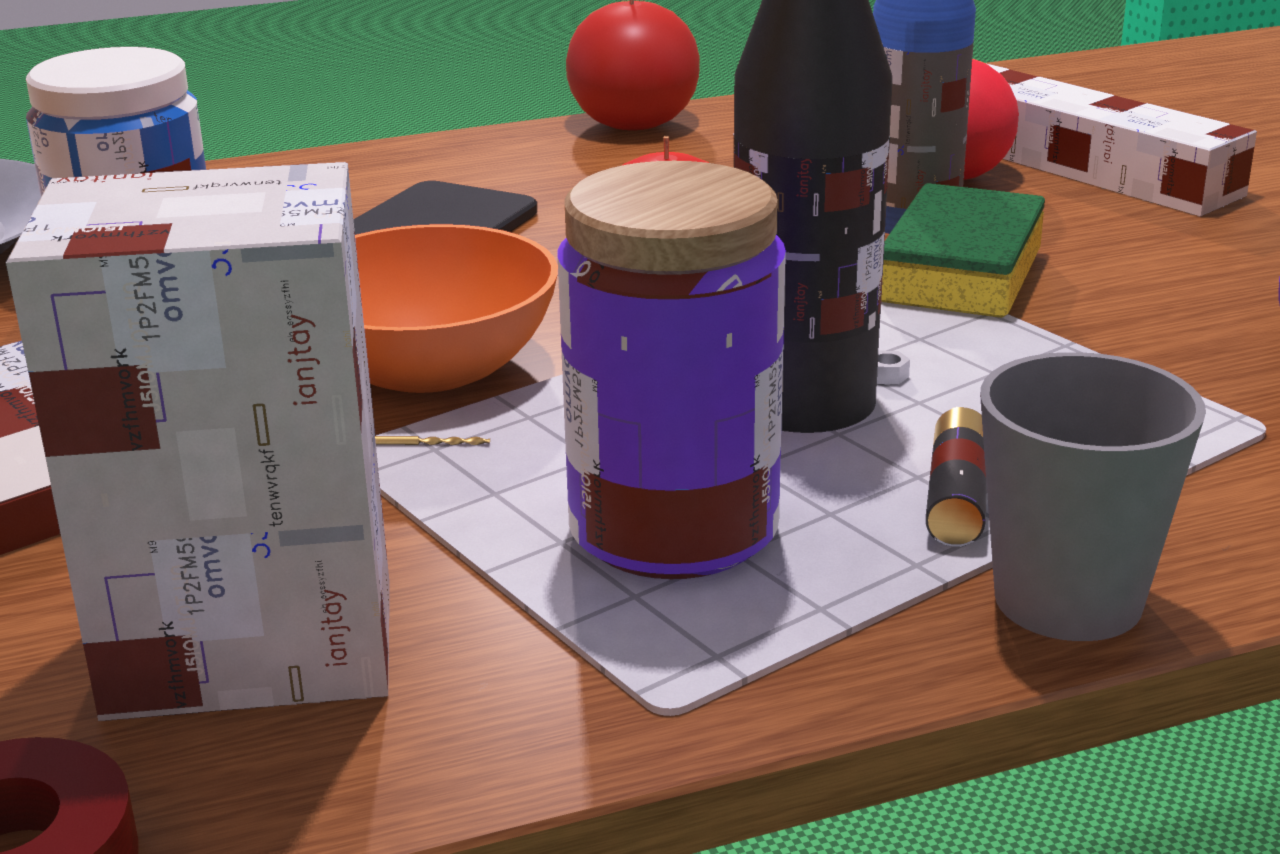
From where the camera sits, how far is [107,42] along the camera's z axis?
4.688 m

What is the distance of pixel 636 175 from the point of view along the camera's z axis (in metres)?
0.585

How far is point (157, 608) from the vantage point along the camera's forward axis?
1.714ft

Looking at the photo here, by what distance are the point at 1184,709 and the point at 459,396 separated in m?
0.324

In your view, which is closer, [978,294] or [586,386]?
[586,386]

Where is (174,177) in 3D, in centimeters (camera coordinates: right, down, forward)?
(-14.1, -7.6, 52.4)

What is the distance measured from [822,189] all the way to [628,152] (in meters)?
0.384

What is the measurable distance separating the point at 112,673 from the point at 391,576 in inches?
4.39

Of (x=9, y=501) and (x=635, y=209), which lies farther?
(x=9, y=501)

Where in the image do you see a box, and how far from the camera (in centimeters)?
[1129, 145], 92.6 centimeters

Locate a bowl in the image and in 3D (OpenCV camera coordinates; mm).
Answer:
(448, 292), at (-88, -62, 793)

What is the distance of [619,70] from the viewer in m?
1.007

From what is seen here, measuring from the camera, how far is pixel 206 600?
52.3cm

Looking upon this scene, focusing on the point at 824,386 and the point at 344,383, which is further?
the point at 824,386

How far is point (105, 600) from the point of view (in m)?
0.519

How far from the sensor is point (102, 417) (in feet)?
1.612

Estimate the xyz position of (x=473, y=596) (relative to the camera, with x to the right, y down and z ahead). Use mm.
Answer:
(-58, 59, 599)

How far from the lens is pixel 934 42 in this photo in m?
0.843

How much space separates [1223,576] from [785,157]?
0.217m
